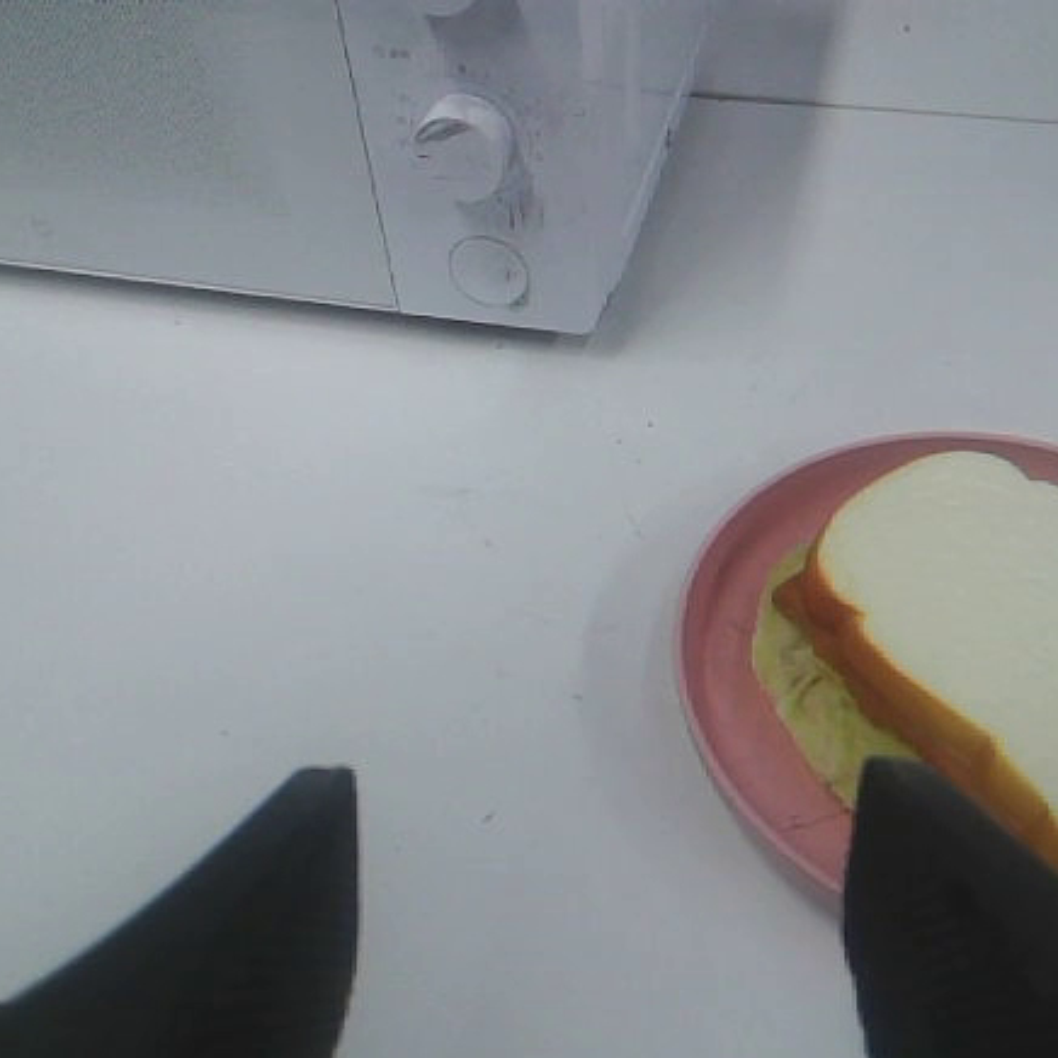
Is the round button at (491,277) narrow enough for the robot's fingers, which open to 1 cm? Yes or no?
no
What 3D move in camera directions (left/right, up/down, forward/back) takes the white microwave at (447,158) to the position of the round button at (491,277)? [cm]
right 1.1 cm, down 3.2 cm, forward 6.0 cm
